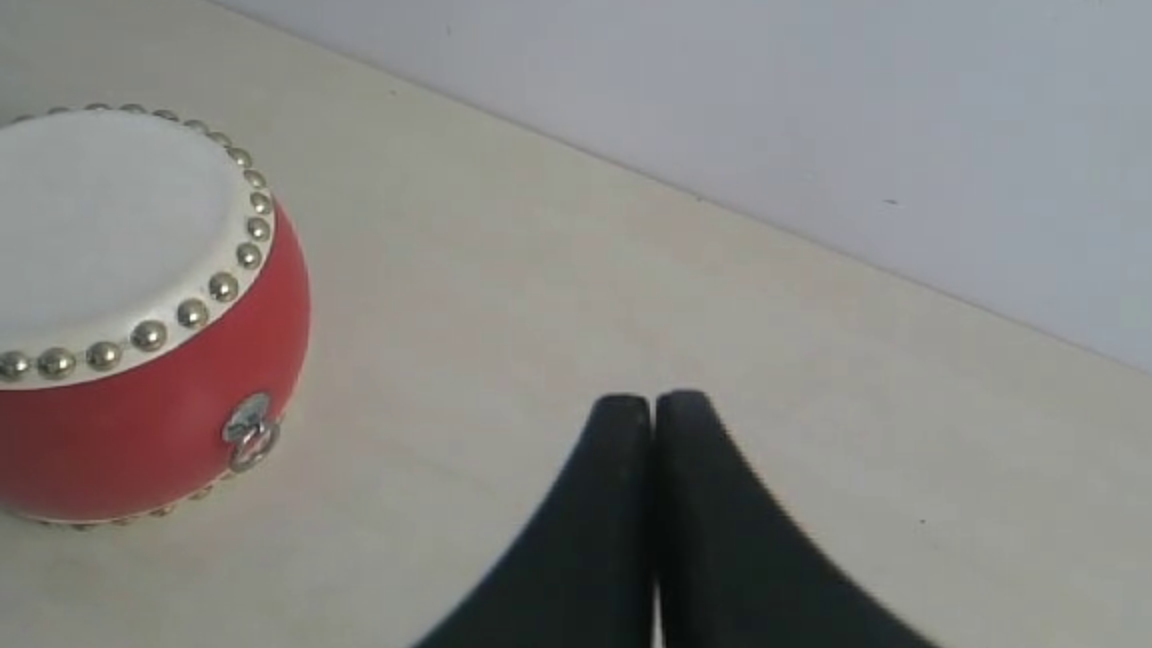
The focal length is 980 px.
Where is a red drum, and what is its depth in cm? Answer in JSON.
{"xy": [157, 297], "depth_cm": 31.0}
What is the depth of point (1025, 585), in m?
0.405
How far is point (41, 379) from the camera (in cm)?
29.4
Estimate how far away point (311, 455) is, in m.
0.396
